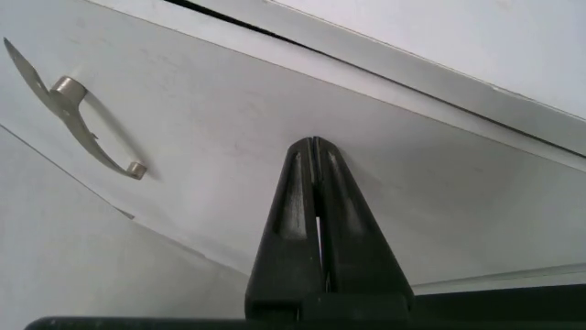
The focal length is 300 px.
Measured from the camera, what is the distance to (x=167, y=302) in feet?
2.501

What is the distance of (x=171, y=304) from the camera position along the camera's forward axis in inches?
30.06

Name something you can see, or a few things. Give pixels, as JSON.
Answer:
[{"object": "handle", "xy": [75, 123]}]

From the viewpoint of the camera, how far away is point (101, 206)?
0.817 meters

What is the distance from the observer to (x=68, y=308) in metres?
0.753

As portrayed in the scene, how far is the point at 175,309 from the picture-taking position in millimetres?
764
